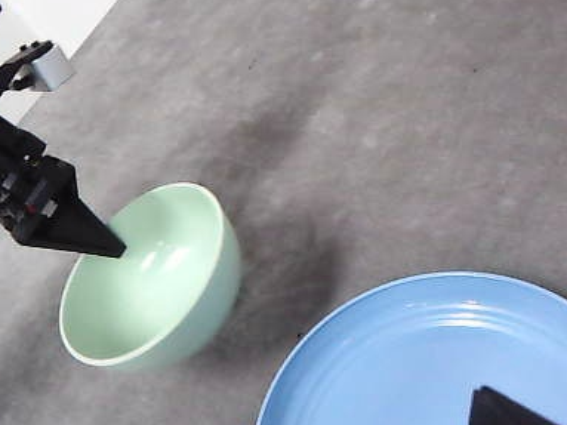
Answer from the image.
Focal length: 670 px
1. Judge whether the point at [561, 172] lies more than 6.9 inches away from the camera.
Yes.
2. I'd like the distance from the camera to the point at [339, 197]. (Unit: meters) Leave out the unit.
0.497
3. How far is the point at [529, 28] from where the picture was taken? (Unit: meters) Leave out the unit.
0.514
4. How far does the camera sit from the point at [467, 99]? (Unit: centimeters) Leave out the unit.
49.9
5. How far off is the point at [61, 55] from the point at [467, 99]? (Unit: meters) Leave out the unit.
0.283
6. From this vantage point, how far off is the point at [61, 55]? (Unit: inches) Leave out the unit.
16.7
